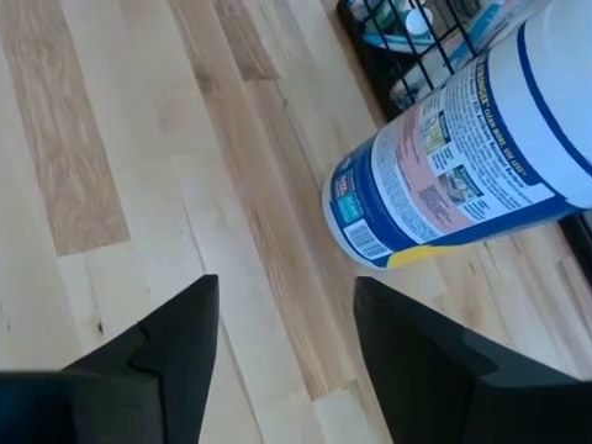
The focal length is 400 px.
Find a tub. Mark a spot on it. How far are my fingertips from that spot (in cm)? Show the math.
Where the fingertips would meet: pixel (288, 291), depth: about 10.9 cm
Tub: pixel (471, 141), depth: about 21.2 cm
Forward = object depth - fingertip depth = 21.2 - 10.9 = 10.3 cm
Right of the fingertips: about 10.8 cm
Down from the fingertips: about -6.2 cm
Total distance = sqrt(forward^2 + right^2 + down^2) = sqrt(10.3^2 + 10.8^2 + (-6.2)^2) = 16.2 cm
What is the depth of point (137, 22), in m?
0.323
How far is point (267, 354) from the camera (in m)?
0.281
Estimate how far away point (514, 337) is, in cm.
39.0
